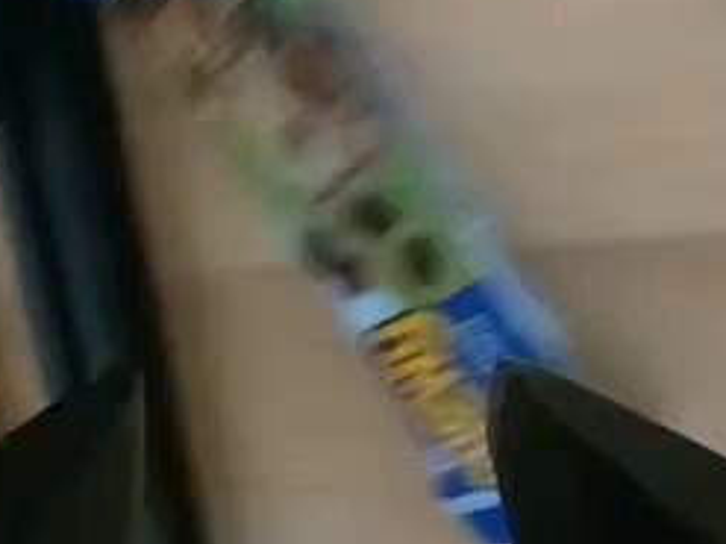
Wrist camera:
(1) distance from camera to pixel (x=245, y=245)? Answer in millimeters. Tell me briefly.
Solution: In this image, the depth of pixel (x=245, y=245) is roughly 203 millimeters.
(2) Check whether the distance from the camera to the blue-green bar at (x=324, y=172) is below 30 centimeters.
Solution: yes
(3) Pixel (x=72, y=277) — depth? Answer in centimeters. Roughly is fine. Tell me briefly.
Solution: The camera is separated from pixel (x=72, y=277) by 20 centimeters.
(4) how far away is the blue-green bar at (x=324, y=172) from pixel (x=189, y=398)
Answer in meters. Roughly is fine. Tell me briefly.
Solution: distance from pixel (x=189, y=398) to the blue-green bar at (x=324, y=172) is roughly 0.07 meters
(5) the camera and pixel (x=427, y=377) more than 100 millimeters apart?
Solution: yes
